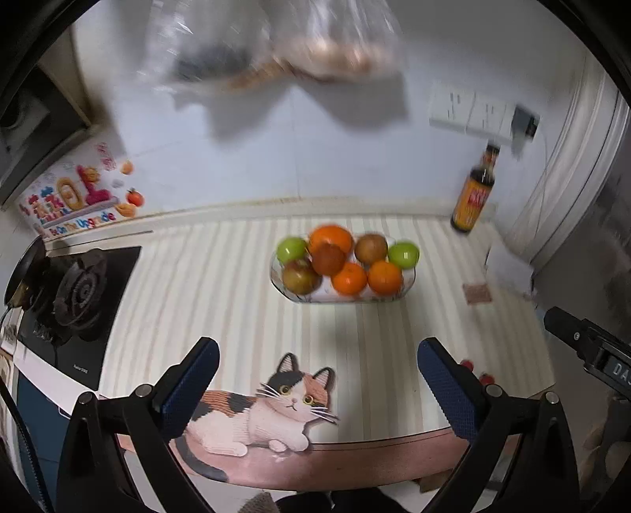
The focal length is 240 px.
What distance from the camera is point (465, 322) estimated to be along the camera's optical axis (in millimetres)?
390

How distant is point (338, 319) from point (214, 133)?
0.420m

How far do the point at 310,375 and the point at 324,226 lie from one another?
0.257m

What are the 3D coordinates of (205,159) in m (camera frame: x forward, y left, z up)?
(0.427, 0.233, 0.226)

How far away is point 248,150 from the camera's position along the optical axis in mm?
424

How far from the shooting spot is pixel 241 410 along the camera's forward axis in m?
0.314

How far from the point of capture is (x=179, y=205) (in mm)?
520

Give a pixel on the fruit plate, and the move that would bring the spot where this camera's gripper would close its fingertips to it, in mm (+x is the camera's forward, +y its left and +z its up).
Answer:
[321,293], offset (298, -7, -11)

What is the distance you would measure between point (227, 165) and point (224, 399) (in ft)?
1.456

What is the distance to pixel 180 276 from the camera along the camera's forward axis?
468 millimetres

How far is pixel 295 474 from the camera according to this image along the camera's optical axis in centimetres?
25.5

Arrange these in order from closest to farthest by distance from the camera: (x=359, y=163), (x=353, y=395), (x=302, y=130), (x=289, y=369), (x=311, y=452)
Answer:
(x=311, y=452)
(x=353, y=395)
(x=289, y=369)
(x=302, y=130)
(x=359, y=163)

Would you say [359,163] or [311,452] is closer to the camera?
[311,452]

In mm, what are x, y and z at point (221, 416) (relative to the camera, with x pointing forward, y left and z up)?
(305, 150, -234)

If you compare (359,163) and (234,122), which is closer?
(234,122)

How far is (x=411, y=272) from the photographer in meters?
0.430

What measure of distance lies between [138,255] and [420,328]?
26.54 inches

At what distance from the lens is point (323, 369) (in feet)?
1.170
